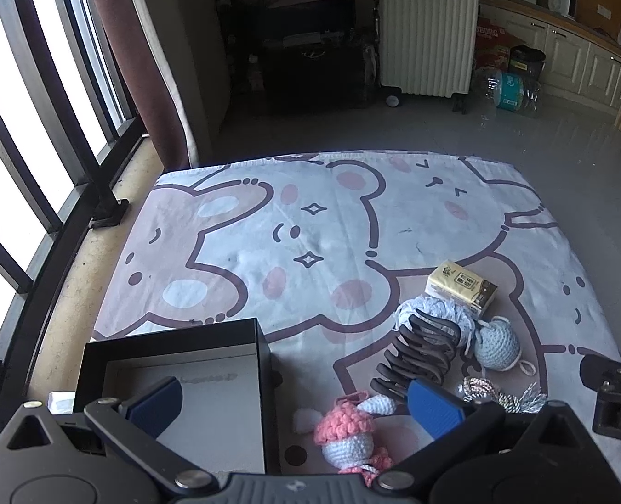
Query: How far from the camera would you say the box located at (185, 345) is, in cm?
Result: About 33.6 cm from the camera.
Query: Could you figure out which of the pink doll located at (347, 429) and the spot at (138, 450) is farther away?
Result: Looks like the pink doll located at (347, 429).
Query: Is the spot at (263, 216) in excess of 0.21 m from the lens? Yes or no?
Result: yes
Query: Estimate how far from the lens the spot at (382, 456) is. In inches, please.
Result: Approximately 9.6 in.
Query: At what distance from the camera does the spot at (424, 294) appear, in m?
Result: I'd estimate 0.362 m.
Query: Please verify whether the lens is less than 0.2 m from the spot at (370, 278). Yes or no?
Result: no
